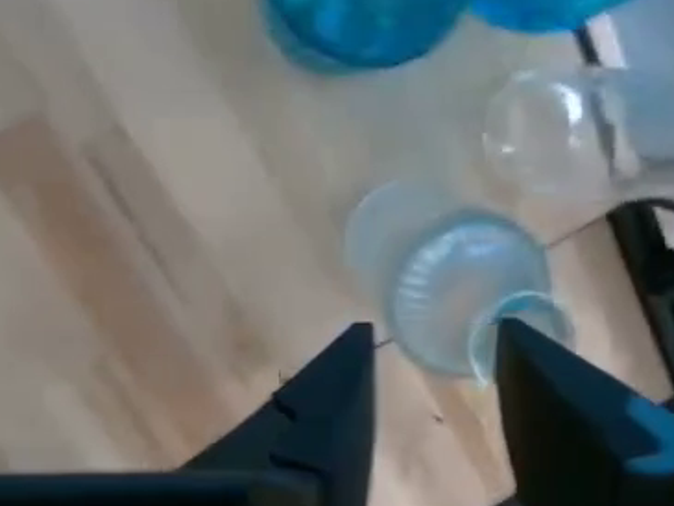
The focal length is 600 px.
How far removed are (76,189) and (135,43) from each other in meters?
0.09

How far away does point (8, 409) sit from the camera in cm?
31.9

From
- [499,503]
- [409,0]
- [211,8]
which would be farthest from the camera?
[499,503]

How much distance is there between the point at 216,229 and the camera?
0.27 meters

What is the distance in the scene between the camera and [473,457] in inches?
14.54

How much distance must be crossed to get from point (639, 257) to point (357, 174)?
18.7 cm

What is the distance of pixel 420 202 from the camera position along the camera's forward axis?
279mm

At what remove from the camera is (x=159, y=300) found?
0.32m

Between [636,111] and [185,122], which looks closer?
[636,111]

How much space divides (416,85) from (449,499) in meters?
0.26

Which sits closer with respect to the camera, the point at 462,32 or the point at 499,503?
the point at 462,32

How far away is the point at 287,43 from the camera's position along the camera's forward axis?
0.25 meters

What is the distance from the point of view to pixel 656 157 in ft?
0.63

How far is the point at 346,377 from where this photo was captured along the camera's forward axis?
0.265 feet

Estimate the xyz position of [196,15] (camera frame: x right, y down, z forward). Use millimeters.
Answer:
(-57, -97, 247)

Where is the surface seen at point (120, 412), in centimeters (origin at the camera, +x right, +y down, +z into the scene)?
(-11.4, 8.5, 32.9)

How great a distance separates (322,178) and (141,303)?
12.0 centimetres

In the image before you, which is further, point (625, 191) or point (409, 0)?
point (625, 191)

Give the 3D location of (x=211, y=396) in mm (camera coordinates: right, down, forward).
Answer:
(-68, 78, 334)

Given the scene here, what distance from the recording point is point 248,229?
0.889 ft

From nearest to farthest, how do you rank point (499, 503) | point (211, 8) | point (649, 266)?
point (211, 8) → point (649, 266) → point (499, 503)

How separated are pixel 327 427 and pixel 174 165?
212 millimetres

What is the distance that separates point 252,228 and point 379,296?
68 millimetres
